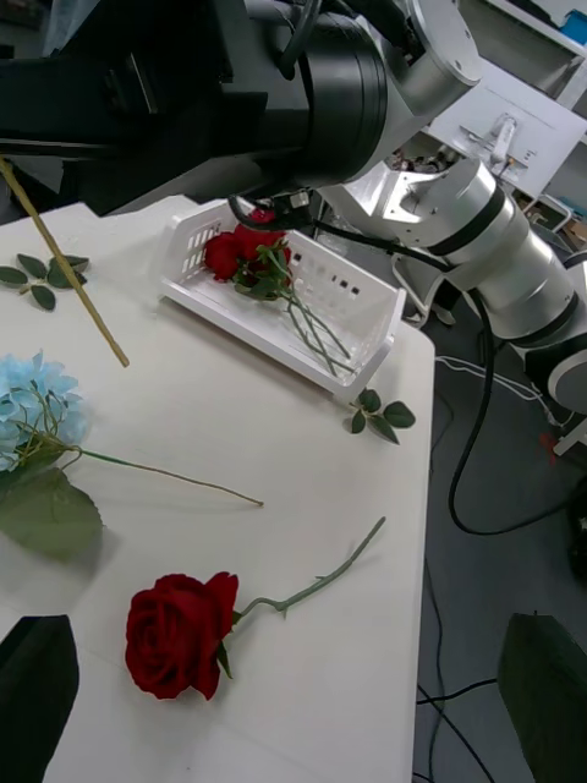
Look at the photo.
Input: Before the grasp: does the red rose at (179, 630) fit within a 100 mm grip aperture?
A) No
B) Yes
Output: B
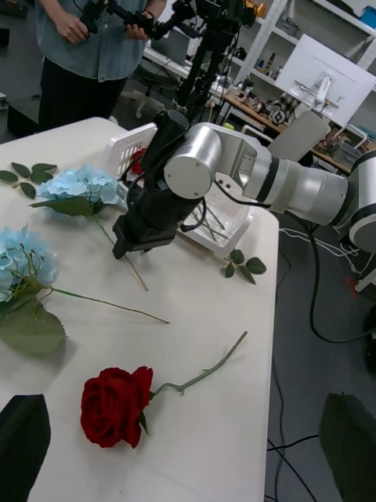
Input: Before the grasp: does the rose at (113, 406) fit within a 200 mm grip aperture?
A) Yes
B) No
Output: A
